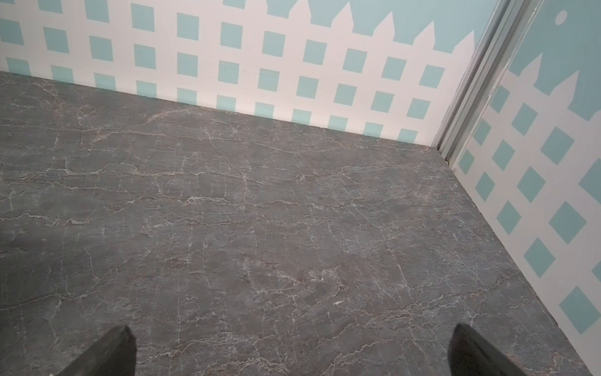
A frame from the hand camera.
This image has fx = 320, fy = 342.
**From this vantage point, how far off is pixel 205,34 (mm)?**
~433 millimetres

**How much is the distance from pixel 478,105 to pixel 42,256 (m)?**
~0.536 metres

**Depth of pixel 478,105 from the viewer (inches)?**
~18.7 inches

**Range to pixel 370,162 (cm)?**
~43.0 centimetres

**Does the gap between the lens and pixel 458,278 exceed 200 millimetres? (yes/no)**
yes

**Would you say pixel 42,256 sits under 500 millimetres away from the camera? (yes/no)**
yes

